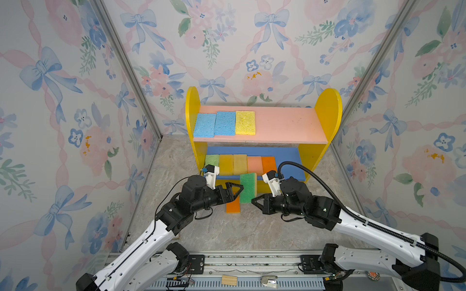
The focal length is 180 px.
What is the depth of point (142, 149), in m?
1.066
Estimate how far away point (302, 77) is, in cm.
95.9
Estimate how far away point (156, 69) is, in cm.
91.7
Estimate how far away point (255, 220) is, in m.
0.875
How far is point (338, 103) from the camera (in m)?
0.592
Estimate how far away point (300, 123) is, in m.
0.717
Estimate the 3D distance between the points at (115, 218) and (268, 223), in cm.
70.2
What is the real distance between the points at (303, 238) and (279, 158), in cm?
38.3
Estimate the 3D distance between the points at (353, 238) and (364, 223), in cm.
47.0
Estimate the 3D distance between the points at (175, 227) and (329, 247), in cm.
56.8
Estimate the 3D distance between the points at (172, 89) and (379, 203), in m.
1.200
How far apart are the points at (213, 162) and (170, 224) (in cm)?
42.9
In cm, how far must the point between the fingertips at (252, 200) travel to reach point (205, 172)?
20.7
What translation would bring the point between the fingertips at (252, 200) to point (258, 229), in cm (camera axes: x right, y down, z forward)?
4.2, 17.6, 15.9
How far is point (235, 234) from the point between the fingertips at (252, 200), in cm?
25.0
